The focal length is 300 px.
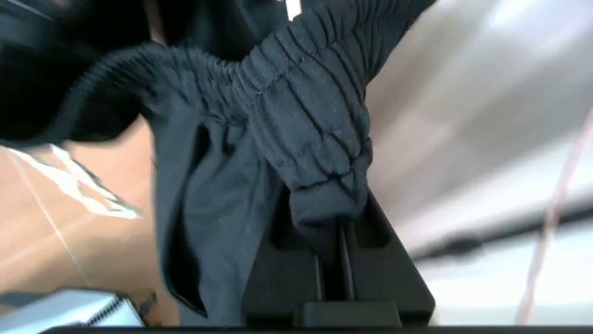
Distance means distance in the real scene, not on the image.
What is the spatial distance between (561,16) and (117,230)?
1.291 m

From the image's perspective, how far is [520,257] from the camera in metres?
0.622

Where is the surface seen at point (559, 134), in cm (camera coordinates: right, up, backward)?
(40.3, 5.0, -44.1)

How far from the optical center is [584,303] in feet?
1.882

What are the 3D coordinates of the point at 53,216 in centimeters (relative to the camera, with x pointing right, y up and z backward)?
(-84.3, -17.5, -104.2)

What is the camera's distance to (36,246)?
38.97 inches

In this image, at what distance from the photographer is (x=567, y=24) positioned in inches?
14.88

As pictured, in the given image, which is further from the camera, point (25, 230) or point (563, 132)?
point (25, 230)

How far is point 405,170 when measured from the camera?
31.92 inches

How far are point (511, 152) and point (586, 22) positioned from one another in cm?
21.5

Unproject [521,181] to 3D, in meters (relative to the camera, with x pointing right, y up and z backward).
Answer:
(0.406, -0.026, -0.520)

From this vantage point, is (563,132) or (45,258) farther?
(45,258)

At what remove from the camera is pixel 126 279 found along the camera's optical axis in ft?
3.374

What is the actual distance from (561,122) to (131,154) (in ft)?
4.324

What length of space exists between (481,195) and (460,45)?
0.298 meters

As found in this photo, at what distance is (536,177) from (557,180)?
28 mm

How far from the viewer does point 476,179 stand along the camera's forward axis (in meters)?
0.588

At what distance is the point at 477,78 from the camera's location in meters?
0.506

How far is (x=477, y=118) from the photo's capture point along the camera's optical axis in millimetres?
554

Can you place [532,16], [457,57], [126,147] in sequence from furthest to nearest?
[126,147] > [457,57] > [532,16]

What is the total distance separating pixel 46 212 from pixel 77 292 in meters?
0.440

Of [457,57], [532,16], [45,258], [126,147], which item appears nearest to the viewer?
[532,16]

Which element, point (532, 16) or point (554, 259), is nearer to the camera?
point (532, 16)
